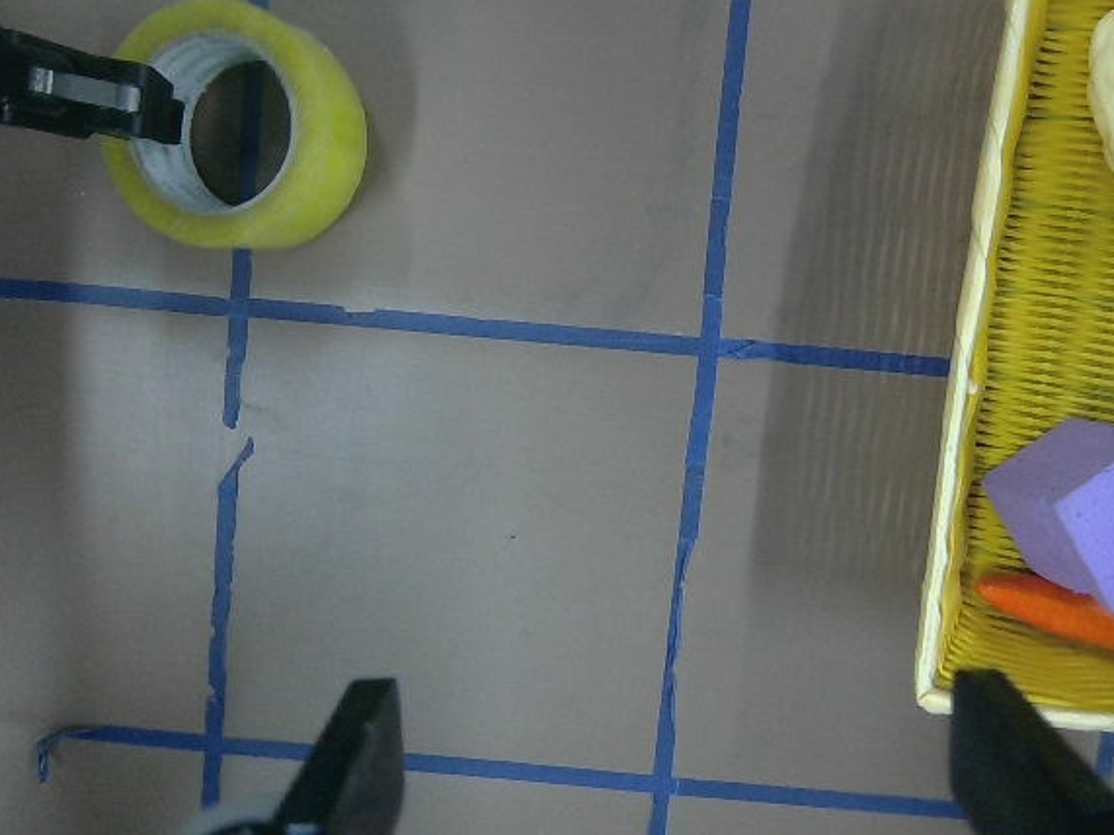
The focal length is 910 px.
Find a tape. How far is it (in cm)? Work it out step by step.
Location: (201, 36)
Opposite edges: (216, 247), (258, 9)
Size in pixels = √((258 - 216)² + (247 - 9)²) = 242 px
Actual size ≈ 11.0 cm
Depth = focal length × actual size / size in pixels = 910 × 11.0 / 242 = 41.4 cm
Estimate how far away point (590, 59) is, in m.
0.458
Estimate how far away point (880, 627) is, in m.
0.482
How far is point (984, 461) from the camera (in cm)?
46.1
